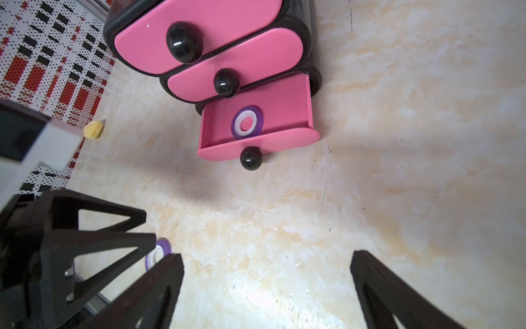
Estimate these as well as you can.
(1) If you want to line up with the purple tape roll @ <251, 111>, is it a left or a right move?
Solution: Left.
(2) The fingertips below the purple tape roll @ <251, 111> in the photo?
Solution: Yes.
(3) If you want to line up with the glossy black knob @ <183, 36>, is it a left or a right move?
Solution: Left.
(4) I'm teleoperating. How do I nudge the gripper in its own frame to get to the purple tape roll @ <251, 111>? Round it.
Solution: Left by 1 in; up by 1 in; forward by 9 in.
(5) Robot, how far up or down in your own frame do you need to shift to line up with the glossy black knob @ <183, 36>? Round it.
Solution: Up by 4 in.
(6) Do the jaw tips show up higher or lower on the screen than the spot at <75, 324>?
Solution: Higher.
